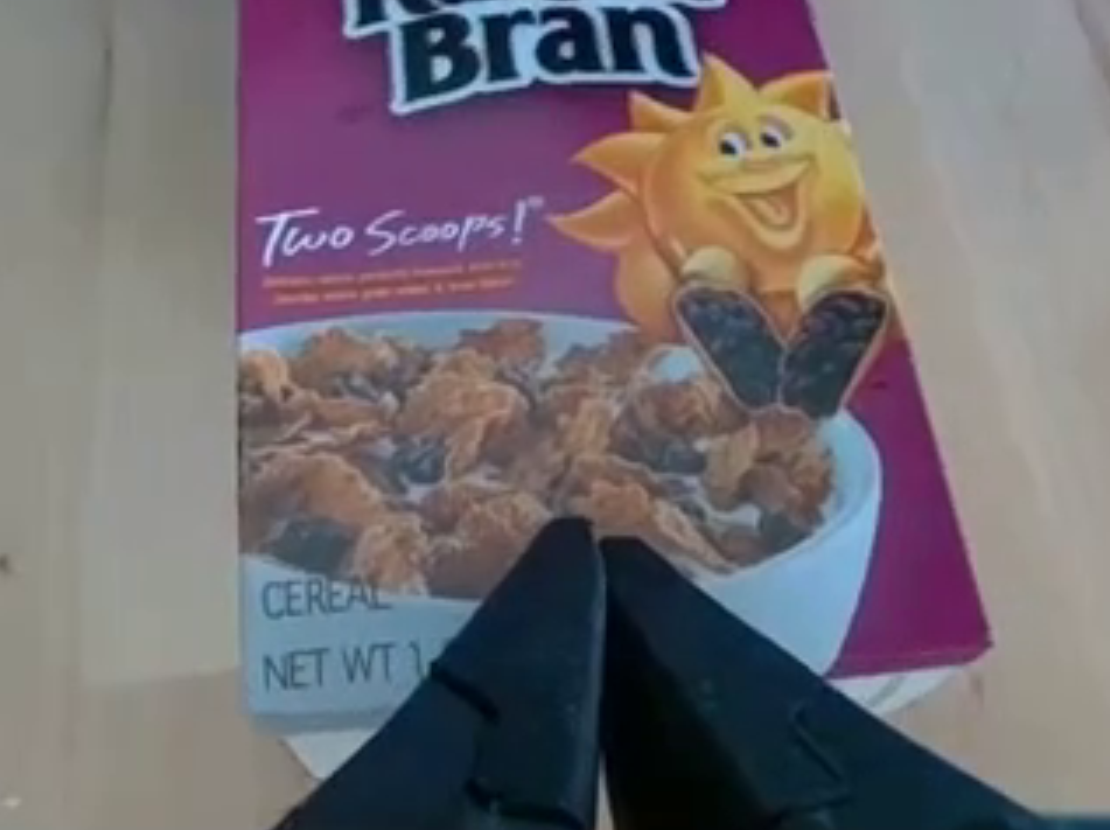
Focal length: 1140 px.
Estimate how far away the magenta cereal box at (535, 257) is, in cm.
12.5
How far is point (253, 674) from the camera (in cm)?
10.7
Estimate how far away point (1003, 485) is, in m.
0.16
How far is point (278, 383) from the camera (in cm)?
11.8
